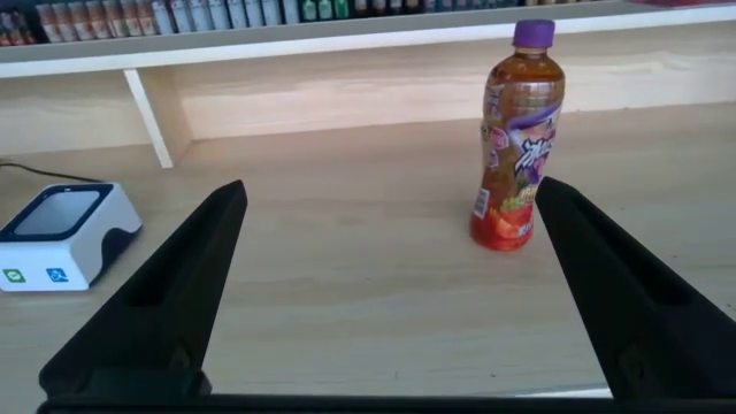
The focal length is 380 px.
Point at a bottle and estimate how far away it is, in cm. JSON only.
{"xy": [524, 84], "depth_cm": 30.0}
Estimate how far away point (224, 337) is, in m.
0.33
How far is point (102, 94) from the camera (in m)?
0.62
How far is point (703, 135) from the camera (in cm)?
56.4
